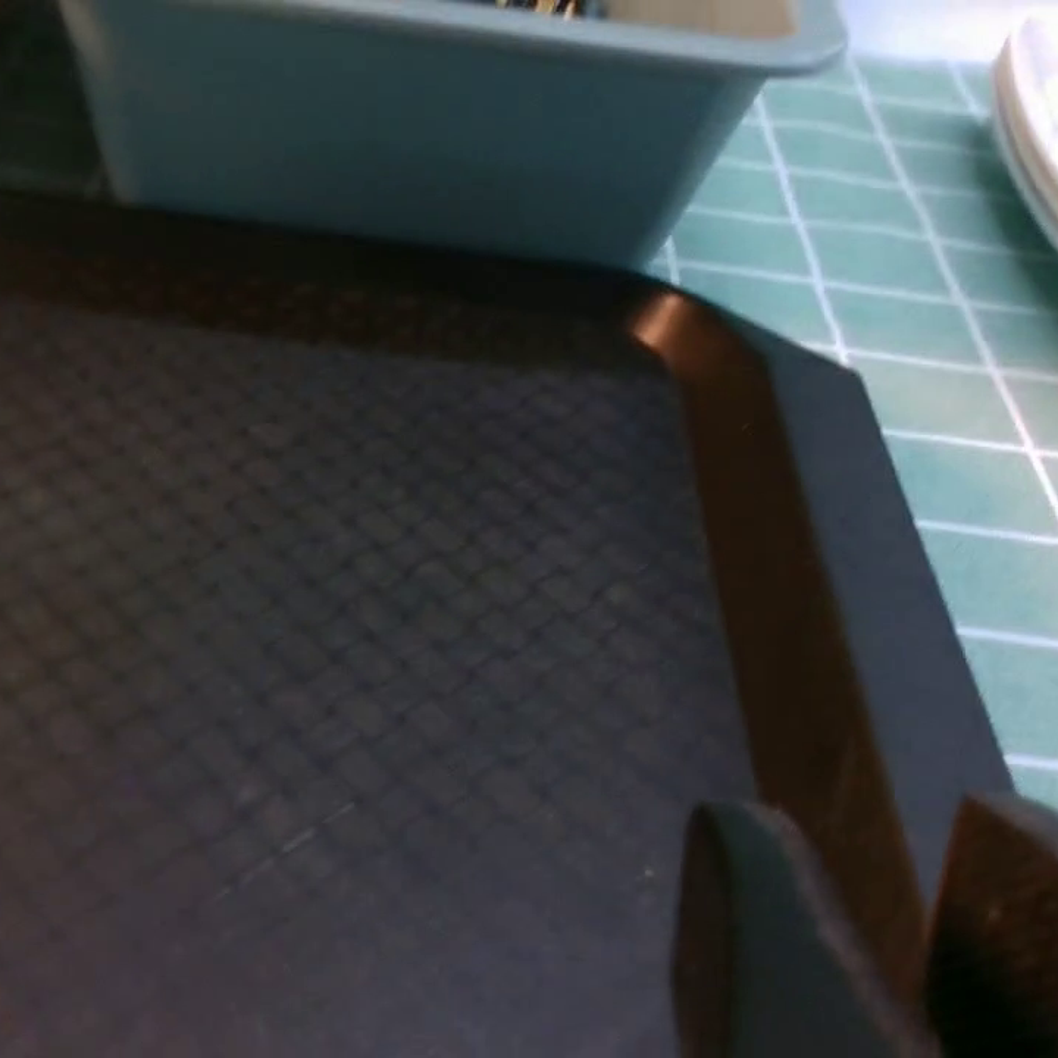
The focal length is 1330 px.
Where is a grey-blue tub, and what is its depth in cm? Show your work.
Position in the image: (415, 131)
Edges: (96, 134), (731, 134)
Apparent span = 731 - 96 = 635 px
True span ≈ 17.9 cm
Depth = focal length * true span / apparent span = 1330 * 17.9 / 635 = 37.5 cm
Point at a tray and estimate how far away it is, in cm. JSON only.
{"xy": [795, 484], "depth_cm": 31.1}
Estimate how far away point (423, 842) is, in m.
0.260
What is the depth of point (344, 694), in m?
0.285
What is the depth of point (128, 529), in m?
0.313
